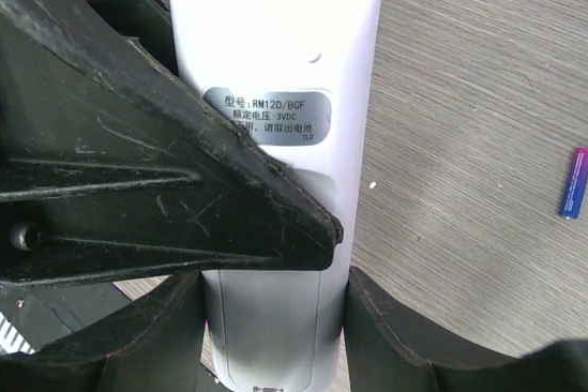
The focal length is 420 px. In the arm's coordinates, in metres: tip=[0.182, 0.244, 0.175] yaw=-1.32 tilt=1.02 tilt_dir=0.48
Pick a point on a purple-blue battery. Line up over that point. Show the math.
Purple-blue battery: pixel (584, 155)
Spot straight below the gripper: (274, 273)
Gap right in the picture ≈ 0.137 m
Gap up in the picture ≈ 0.068 m
Picture right, in the arm's axes = (cos(yaw), sin(yaw)) = (cos(-1.32), sin(-1.32)) = (0.248, -0.969)
Picture up, in the arm's axes = (-sin(yaw), cos(yaw)) = (0.969, 0.248)
Move = gap right × picture right + gap up × picture up = 0.137 × (0.248, -0.969) + 0.068 × (0.969, 0.248) = (0.100, -0.116) m
Target = tip + move = (0.182, 0.244) + (0.100, -0.116) = (0.282, 0.128) m
Distance to move = √(0.100² + (-0.116)²) = 0.153 m
Already lined up (within 0.02 m)? 0.153 ≥ 0.02, so no
